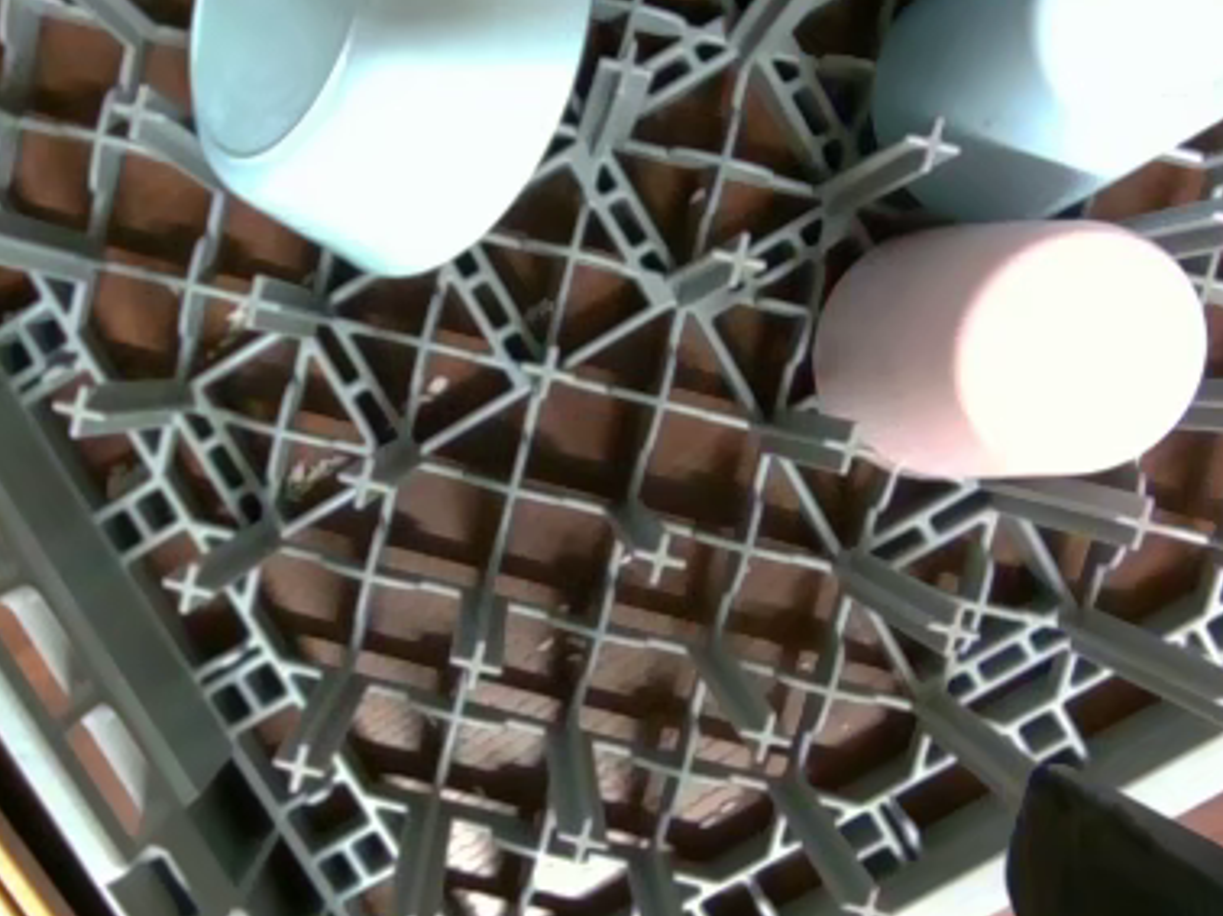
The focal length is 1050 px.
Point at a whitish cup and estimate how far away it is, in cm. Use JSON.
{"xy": [1007, 354], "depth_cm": 23.9}
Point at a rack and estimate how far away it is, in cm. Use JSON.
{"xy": [522, 681], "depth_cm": 35.6}
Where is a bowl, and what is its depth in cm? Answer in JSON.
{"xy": [393, 82], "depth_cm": 22.9}
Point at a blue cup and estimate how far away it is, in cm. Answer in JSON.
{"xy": [1088, 33], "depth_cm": 23.3}
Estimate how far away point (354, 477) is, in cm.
33.9
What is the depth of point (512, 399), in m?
0.332
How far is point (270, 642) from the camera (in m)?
0.345
